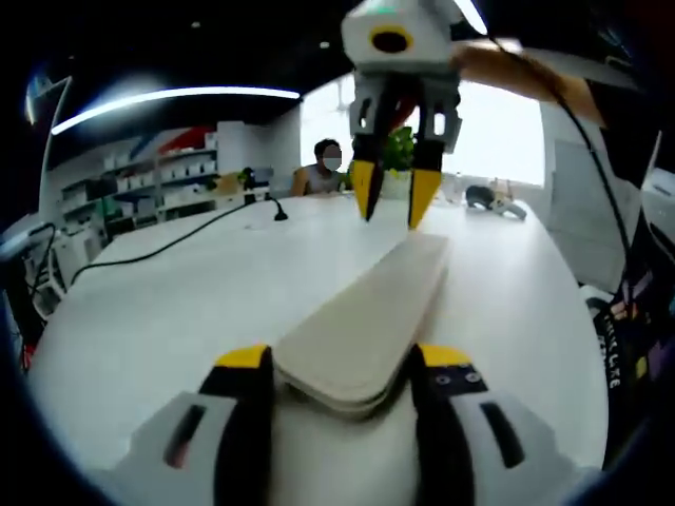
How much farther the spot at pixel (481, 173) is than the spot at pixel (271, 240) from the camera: 158.5 cm.
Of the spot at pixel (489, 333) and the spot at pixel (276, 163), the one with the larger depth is the spot at pixel (276, 163).
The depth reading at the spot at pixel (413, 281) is 15.2 cm.
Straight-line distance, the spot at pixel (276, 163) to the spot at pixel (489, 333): 522.3 cm.
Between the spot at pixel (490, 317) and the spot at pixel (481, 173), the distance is 243.8 cm.
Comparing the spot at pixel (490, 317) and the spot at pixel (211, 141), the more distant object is the spot at pixel (211, 141).
